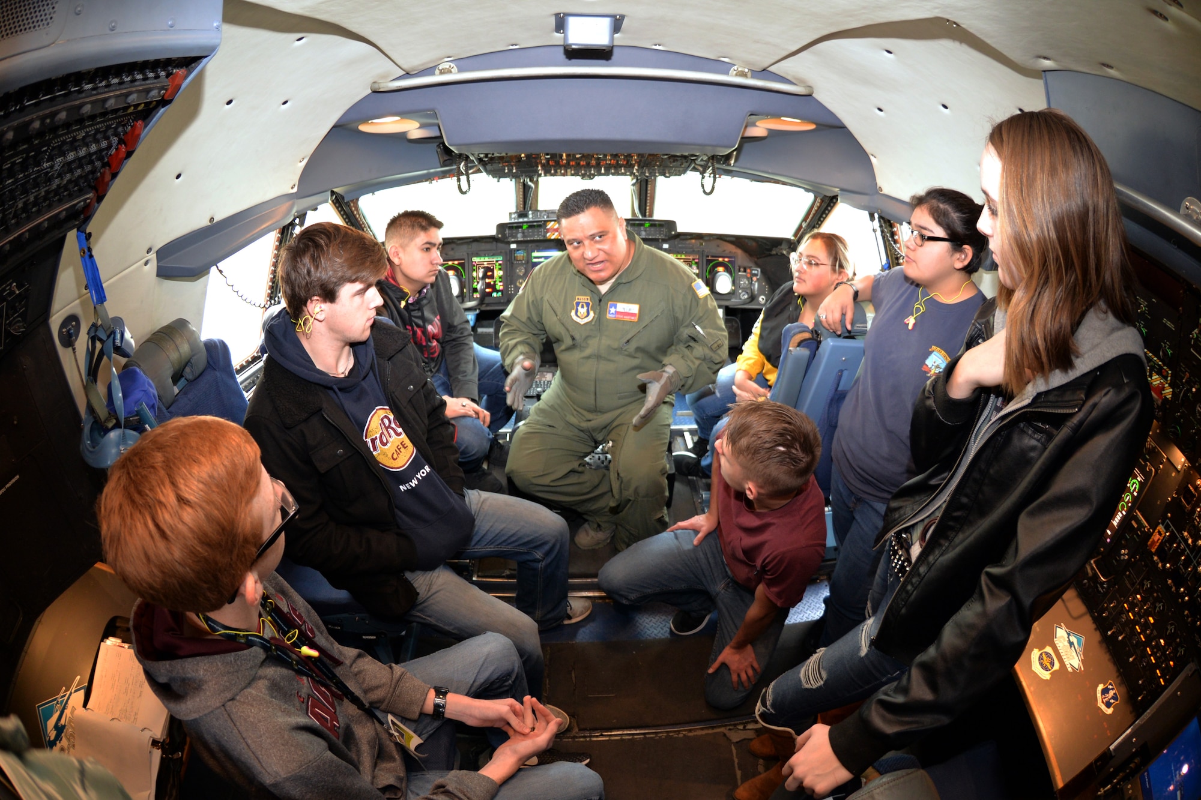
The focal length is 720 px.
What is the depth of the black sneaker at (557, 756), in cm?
237.9
